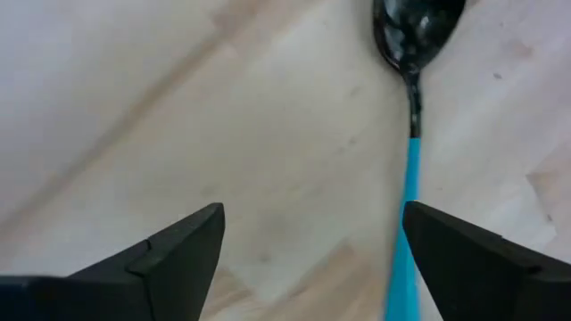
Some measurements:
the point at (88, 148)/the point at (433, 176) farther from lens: The point at (433, 176)
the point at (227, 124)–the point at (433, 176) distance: 3.9 in
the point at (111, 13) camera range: 4.1 in
